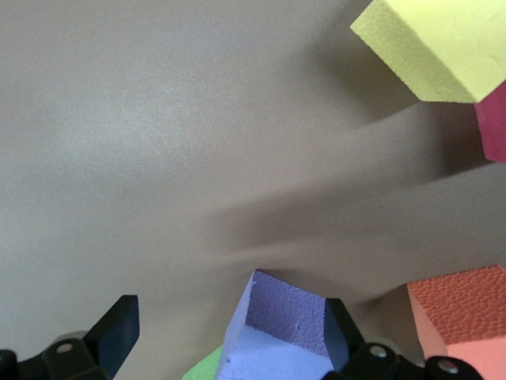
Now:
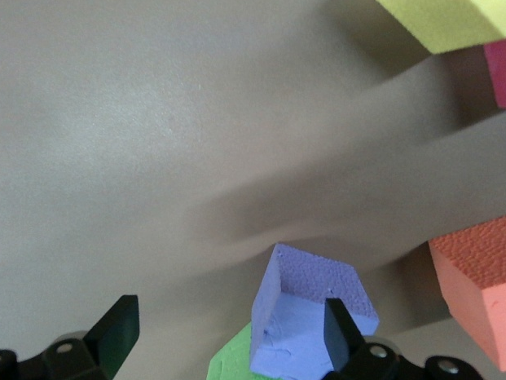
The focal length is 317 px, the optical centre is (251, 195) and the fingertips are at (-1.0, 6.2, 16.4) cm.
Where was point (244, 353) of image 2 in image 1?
[212, 376]
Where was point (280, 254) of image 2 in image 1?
[255, 282]
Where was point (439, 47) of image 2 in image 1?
[425, 96]
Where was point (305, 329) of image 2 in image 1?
[267, 362]
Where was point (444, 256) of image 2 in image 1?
[419, 302]
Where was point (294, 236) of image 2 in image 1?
[274, 265]
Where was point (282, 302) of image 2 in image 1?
[245, 334]
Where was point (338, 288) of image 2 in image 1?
[306, 324]
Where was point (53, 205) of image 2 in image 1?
[48, 206]
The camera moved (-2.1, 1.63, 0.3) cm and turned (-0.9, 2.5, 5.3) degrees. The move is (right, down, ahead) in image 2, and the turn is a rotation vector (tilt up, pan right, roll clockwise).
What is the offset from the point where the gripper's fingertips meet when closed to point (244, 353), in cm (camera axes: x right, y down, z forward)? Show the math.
Match in image 1: (212, 376)
Lens distortion: small
Corrected for the turn = (212, 376) rotated by (0.9, -2.5, -5.3) degrees = (215, 374)
Disparity in x = 215 − 244 = -29 px
Pixels from centre = 215 − 251 = -36 px
Depth = (focal length × move right − pixels from centre × move ahead) / disparity = (317 × (-2.1) − (-36) × 0.3) / (-29) = (-665.7 − (-10.8)) / (-29) = -654.9 / (-29) = 22.6 cm
Right of the camera = (x − centre x) × depth / focal length = (244 − 251) × 22.6 / 317 = -0.5 cm
Down from the camera = (y − centre y) × depth / focal length = (353 − 195) × 22.6 / 317 = 11.3 cm
From the fingertips = (right, down, depth) − fingertips = (-0.5, 11.3, 22.6) − (-1.0, 6.2, 16.4) = (0.5, 5.1, 6.2) cm
Would closing now pinch that exact spot? no
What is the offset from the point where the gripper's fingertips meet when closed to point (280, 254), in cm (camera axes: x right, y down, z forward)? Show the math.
Match in image 1: (255, 282)
Lens distortion: small
Corrected for the turn = (255, 282) rotated by (0.9, -2.5, -5.3) degrees = (249, 277)
Disparity in x = 249 − 280 = -31 px
Pixels from centre = 249 − 251 = -2 px
Depth = (focal length × move right − pixels from centre × move ahead) / disparity = (317 × (-2.1) − (-2) × 0.3) / (-31) = (-665.7 − (-0.6)) / (-31) = -665.1 / (-31) = 21.5 cm
Right of the camera = (x − centre x) × depth / focal length = (280 − 251) × 21.5 / 317 = 2.0 cm
Down from the camera = (y − centre y) × depth / focal length = (254 − 195) × 21.5 / 317 = 4.0 cm
From the fingertips = (right, down, depth) − fingertips = (2.0, 4.0, 21.5) − (-1.0, 6.2, 16.4) = (3.0, -2.2, 5.1) cm
Would closing now pinch that exact spot? no
